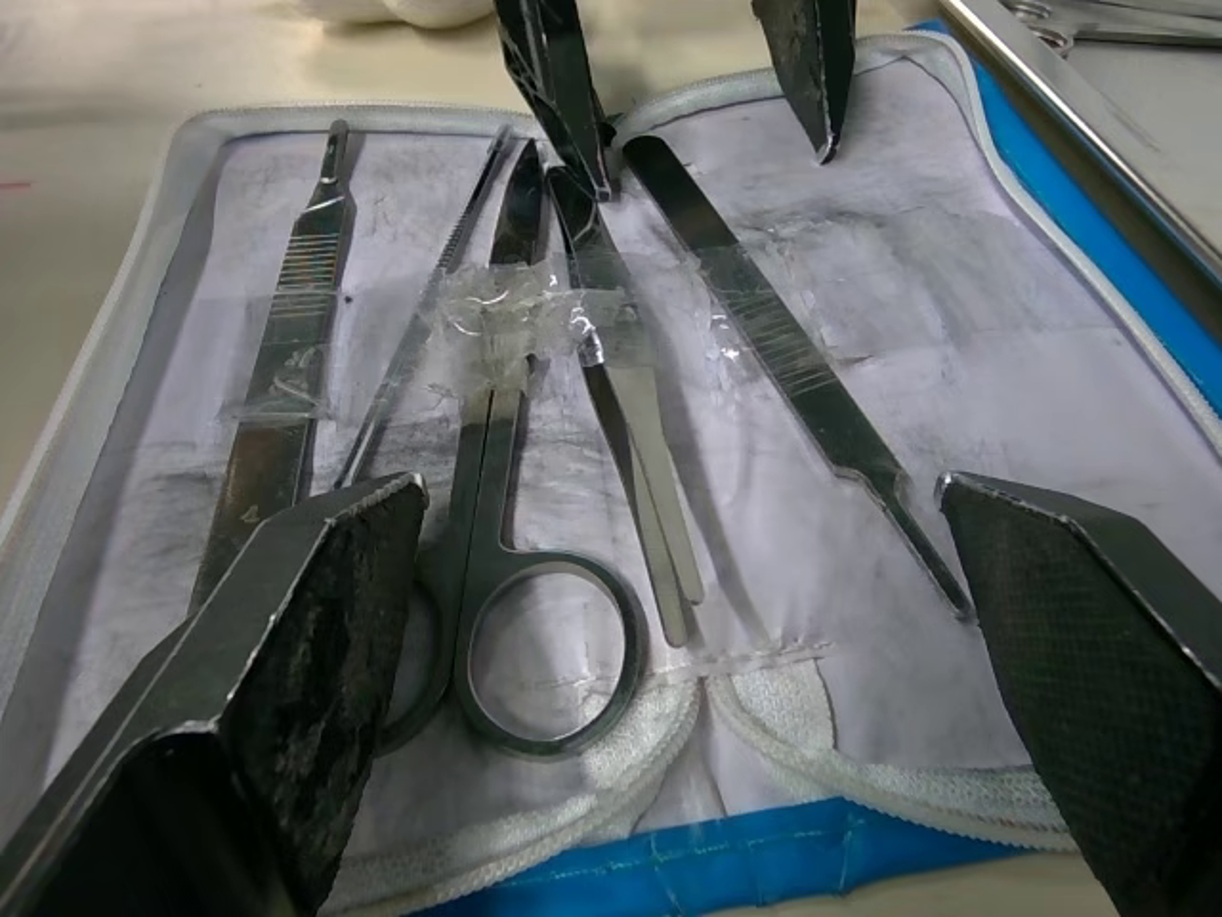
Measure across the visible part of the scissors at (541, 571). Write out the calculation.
True size ~ 2.7 cm
Edge pixels: (432, 548), (632, 590)
Size in the image = sqrt((632 - 432)**2 + (590 - 548)**2) = 204 px
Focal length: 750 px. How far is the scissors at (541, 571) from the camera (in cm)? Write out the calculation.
Distance from the camera = focal length * true size / size in the image = 750 * 2.7 / 204 = 9.9 cm
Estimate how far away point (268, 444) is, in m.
0.109
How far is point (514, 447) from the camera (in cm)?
10.9
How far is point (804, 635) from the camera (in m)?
0.089
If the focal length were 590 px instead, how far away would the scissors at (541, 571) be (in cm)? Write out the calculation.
Distance from the camera = focal length * true size / size in the image = 590 * 2.7 / 204 = 7.8 cm
